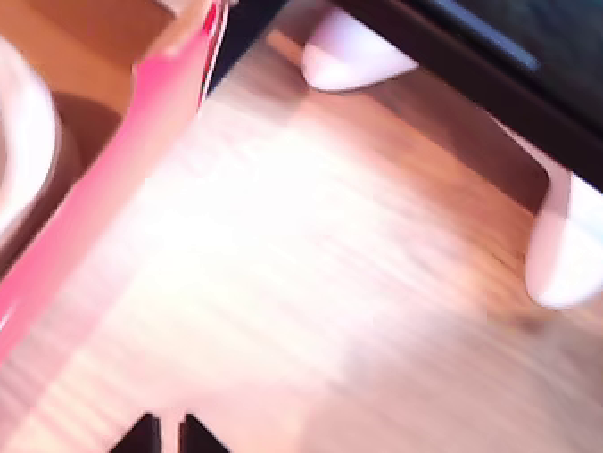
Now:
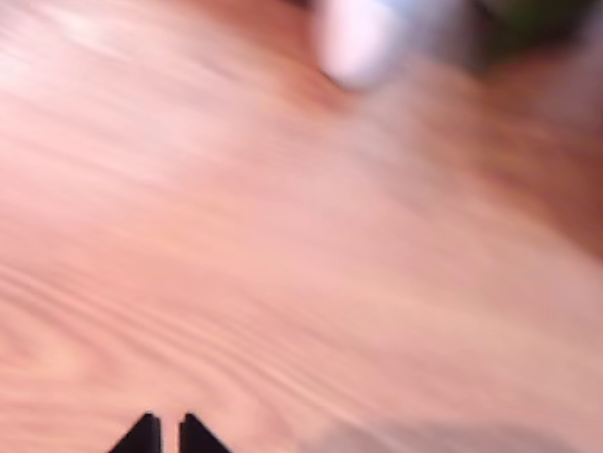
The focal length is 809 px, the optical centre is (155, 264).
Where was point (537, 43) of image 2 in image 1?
out of view
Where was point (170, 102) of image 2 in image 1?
[362, 288]
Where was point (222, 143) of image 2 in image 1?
[405, 345]
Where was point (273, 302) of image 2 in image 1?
out of view
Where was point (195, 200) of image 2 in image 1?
[368, 403]
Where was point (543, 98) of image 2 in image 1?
out of view
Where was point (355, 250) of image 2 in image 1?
out of view
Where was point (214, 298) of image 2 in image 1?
out of view
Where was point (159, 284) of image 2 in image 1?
out of view
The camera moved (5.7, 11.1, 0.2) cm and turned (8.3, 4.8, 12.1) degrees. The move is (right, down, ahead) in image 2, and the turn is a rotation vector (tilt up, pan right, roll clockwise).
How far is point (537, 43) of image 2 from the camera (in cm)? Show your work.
In image 1: out of view, so can't triangulate
Depth by eye: about 36.8 cm
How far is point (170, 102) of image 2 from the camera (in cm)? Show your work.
In image 1: (362, 288)
Lens distortion: small
Without the rotation = (362, 288) rotated by (-8.3, -4.8, -12.1) degrees = (306, 367)
Parallax in y = 367 - 102 = 265 px
Pixels from centre = 367 - 264 = 103 px
Depth = (focal length * move down - pixels from centre * move ahead) / parallax = (809 * 11.1 - 103 * 0.2) / 265 = (8979.9 - 20.6) / 265 = 8959.3 / 265 = 33.8 cm
